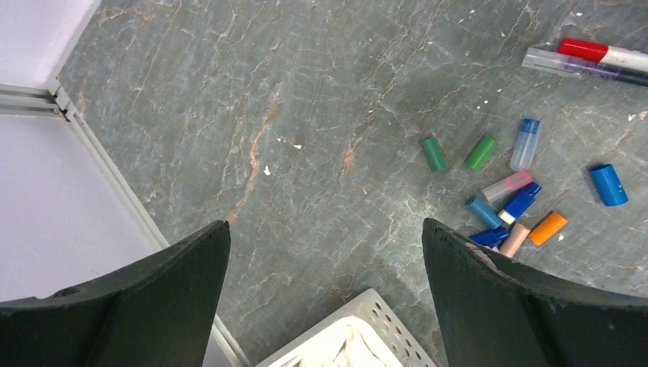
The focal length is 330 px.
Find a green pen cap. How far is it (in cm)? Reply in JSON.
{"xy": [487, 145], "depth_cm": 28.1}
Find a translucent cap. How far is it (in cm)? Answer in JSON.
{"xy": [520, 179], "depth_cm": 27.6}
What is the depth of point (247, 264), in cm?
39.6
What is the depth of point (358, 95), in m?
0.323
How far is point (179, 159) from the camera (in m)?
0.411
